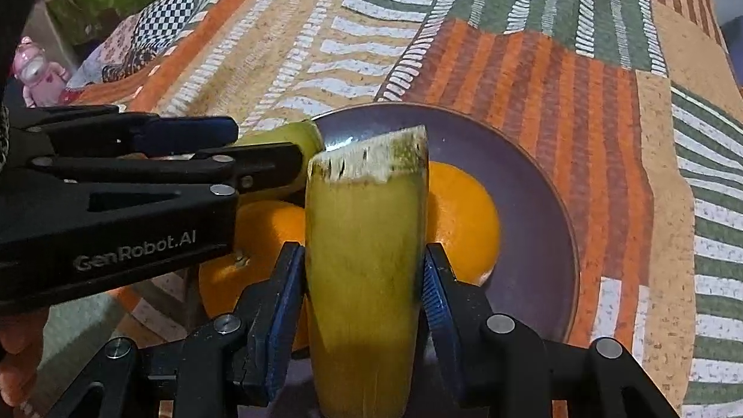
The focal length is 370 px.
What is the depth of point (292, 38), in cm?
30.8
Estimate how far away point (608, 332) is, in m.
0.13
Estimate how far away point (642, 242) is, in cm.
15.2
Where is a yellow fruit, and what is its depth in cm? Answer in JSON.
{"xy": [365, 188], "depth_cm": 9.5}
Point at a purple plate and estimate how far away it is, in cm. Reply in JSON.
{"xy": [531, 285], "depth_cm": 14.5}
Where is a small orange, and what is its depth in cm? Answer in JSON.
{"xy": [265, 226], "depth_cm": 14.4}
